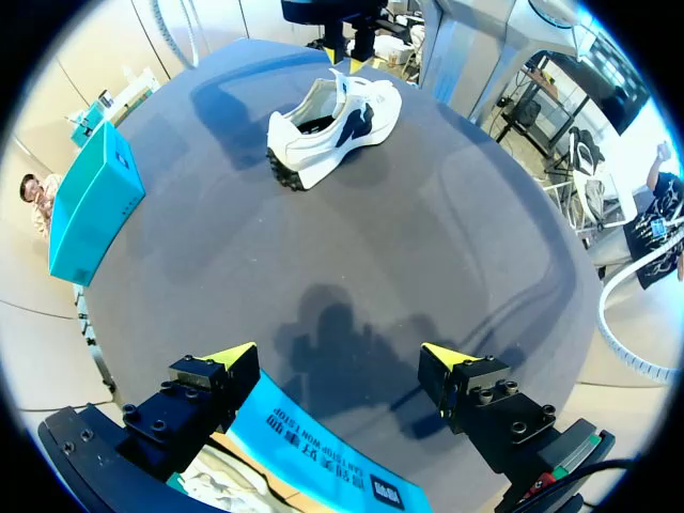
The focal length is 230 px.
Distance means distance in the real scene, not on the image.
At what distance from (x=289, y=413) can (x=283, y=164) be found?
0.324 m

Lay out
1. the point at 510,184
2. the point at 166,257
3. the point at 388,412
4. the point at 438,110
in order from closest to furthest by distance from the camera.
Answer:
the point at 388,412 < the point at 166,257 < the point at 510,184 < the point at 438,110

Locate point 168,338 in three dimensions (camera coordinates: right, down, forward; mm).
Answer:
(-278, 124, 273)

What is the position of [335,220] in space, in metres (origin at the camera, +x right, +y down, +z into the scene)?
(-0.007, -0.059, 0.321)

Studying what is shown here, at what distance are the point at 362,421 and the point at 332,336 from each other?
0.429 ft

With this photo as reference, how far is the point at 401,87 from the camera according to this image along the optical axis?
1.362ft

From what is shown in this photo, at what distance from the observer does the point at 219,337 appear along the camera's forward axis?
277 mm

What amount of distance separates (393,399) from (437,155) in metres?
0.408

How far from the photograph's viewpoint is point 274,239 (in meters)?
0.314

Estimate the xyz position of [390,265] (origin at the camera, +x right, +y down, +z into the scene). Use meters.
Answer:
(0.069, 0.005, 0.304)

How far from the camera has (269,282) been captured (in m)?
0.298

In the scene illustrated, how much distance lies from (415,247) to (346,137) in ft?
0.630

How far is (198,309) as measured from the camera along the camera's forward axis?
0.940 feet

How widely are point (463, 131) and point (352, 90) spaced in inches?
10.78

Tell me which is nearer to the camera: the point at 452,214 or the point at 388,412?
the point at 388,412

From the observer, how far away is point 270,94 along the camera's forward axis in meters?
0.407

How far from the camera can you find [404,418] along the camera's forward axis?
0.819 feet

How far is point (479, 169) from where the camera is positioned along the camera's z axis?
1.156 feet

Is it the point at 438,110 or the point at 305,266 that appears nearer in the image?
the point at 305,266

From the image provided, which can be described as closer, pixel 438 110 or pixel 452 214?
pixel 452 214

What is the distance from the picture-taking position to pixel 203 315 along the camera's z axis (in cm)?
28.4

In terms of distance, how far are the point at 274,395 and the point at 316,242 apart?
0.212m

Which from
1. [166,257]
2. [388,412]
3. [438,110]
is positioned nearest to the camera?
[388,412]
